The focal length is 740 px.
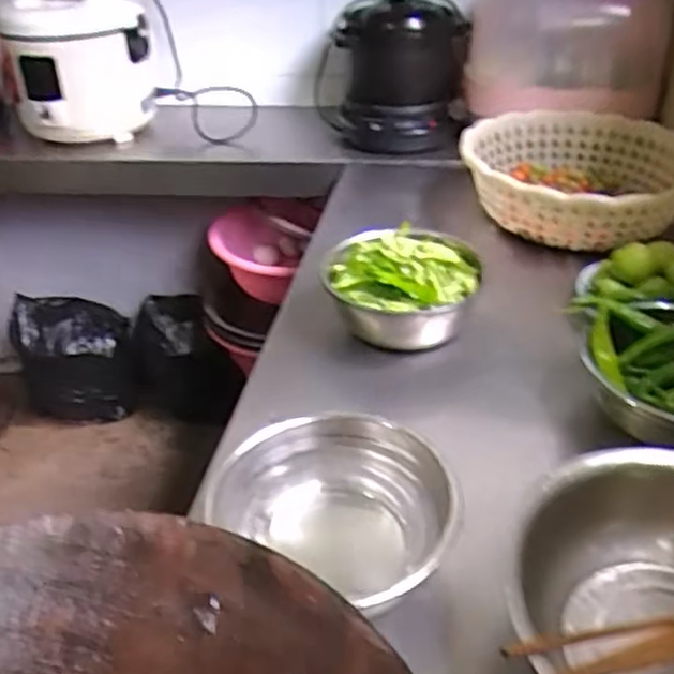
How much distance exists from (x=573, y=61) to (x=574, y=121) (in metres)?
0.189

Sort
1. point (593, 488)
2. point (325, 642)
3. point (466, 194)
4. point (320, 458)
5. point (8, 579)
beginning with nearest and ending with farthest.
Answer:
point (8, 579) → point (325, 642) → point (593, 488) → point (320, 458) → point (466, 194)

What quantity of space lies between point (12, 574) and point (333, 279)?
0.569 metres

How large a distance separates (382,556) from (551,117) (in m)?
0.849

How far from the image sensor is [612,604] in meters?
0.584

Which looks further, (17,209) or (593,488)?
(17,209)

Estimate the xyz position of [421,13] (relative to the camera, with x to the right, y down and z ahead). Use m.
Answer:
(0.154, -0.588, 1.339)

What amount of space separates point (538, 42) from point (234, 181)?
22.99 inches

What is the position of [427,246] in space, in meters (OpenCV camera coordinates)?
(0.105, -0.105, 0.863)

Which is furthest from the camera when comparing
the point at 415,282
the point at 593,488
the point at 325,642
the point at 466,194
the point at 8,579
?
the point at 466,194

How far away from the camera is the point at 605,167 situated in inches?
47.05

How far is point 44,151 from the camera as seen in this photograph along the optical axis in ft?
4.639

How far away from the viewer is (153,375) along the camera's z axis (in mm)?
1709

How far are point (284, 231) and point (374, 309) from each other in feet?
2.362

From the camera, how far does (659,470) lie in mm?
573

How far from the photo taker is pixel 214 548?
1.328 ft

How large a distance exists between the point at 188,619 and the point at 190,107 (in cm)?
135.7

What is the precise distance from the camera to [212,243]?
1.405m

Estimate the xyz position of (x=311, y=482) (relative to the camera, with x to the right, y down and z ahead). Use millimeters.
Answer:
(-22, 124, 635)

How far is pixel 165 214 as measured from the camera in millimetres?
1518

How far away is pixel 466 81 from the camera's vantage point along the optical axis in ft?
4.849

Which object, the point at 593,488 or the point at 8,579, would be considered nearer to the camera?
the point at 8,579

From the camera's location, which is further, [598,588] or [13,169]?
[13,169]
